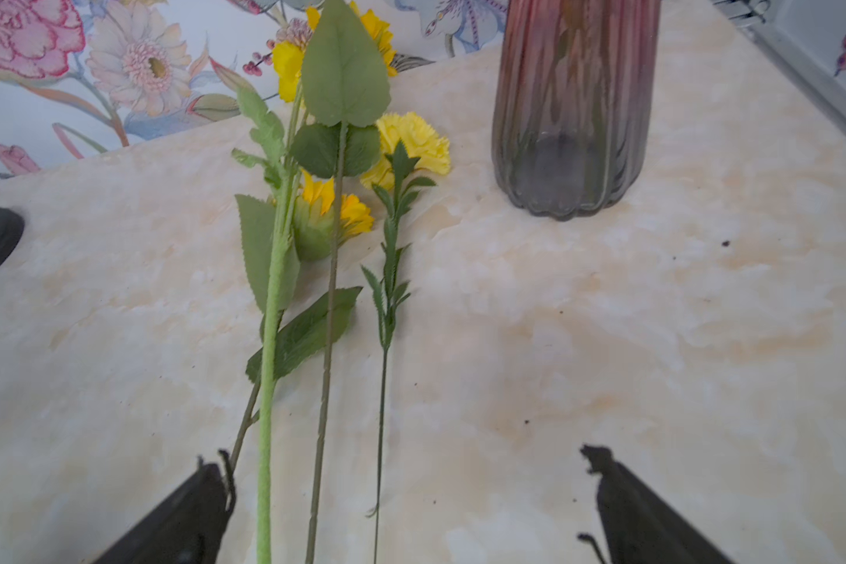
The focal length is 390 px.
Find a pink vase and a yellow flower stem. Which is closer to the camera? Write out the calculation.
Pink vase: at (584, 0), depth ≈ 19.5 cm
Yellow flower stem: at (339, 175), depth ≈ 29.7 cm
Depths: 19.5 < 29.7
Closer: pink vase
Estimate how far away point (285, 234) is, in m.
0.266
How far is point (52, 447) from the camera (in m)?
0.287
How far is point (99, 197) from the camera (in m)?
0.448
